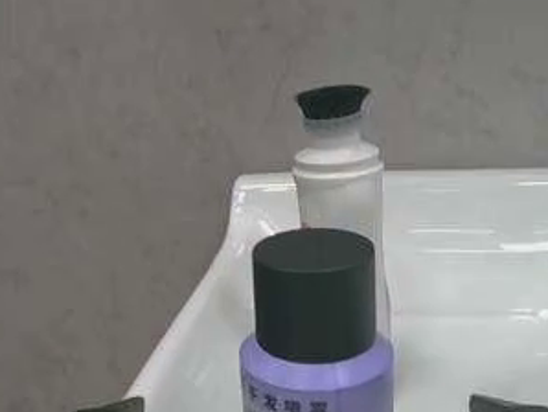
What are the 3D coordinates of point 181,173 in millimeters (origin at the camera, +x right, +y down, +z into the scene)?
(-64, -22, 504)

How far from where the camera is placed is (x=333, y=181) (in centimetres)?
29.8

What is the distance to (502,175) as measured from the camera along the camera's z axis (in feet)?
1.481

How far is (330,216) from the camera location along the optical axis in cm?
30.2

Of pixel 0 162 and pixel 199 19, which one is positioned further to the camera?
pixel 0 162

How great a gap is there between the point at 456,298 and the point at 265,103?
0.582 feet

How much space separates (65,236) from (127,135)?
0.306 ft

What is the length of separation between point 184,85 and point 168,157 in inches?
2.01

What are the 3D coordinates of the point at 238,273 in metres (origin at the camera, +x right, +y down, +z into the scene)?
(-0.019, 0.037, 0.393)

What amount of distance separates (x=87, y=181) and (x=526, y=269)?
301mm

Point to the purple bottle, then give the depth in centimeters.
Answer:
(315, 366), 18.4 centimeters

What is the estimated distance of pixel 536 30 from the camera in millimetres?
441

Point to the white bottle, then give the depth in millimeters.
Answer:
(337, 173), 298 millimeters

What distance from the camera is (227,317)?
0.348m

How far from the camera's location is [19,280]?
1.797 feet

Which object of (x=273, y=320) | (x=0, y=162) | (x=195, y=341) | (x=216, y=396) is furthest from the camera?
(x=0, y=162)

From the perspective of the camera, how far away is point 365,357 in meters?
0.190

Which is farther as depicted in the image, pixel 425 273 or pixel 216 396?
pixel 425 273

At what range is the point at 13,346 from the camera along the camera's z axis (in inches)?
22.27
